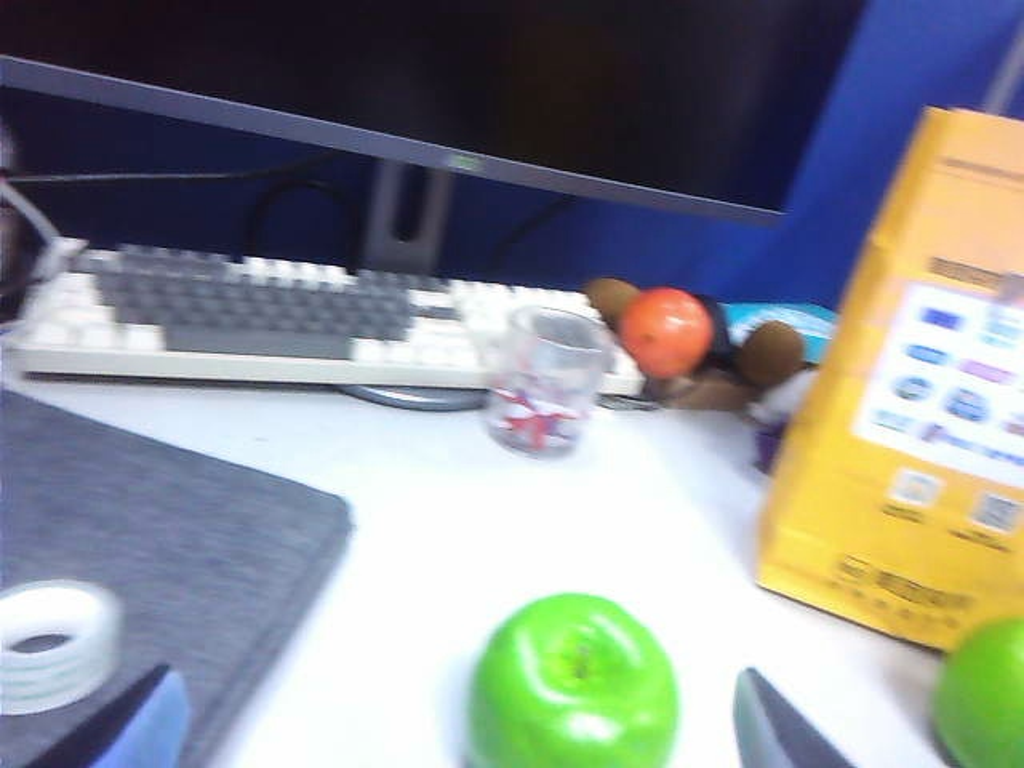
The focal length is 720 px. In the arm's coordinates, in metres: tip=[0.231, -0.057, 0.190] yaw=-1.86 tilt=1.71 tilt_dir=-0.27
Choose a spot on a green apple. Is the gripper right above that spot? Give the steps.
Green apple: pixel (575, 684)
Where the gripper would land: below the picture
Error right in the picture ≈ 0.047 m
Error up in the picture ≈ 0.120 m
Picture right, in the arm's axes = (cos(yaw), sin(yaw)) = (cos(-1.86), sin(-1.86)) = (-0.285, -0.958)
Picture up, in the arm's axes = (-sin(yaw), cos(yaw)) = (0.958, -0.285)
Move = error right × picture right + error up × picture up = 0.047 × (-0.285, -0.958) + 0.120 × (0.958, -0.285) = (0.102, -0.079) m
Target = tip + move = (0.231, -0.057) + (0.102, -0.079) = (0.333, -0.136) m
Distance to move = √(0.102² + (-0.079)²) = 0.129 m
Lined up (within 0.02 m)? 0.129 ≥ 0.02, so no
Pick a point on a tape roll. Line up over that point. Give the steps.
Tape roll: pixel (56, 645)
Where the gripper would land: below the picture
Error right in the picture ≈ -0.131 m
Error up in the picture ≈ 0.129 m
Picture right, in the arm's axes = (cos(yaw), sin(yaw)) = (cos(-1.86), sin(-1.86)) = (-0.285, -0.958)
Picture up, in the arm's axes = (-sin(yaw), cos(yaw)) = (0.958, -0.285)
Move = error right × picture right + error up × picture up = -0.131 × (-0.285, -0.958) + 0.129 × (0.958, -0.285) = (0.161, 0.089) m
Target = tip + move = (0.231, -0.057) + (0.161, 0.089) = (0.392, 0.032) m
Distance to move = √(0.161² + 0.089²) = 0.184 m
Lined up before the move (within 0.02 m)? 0.184 ≥ 0.02, so no
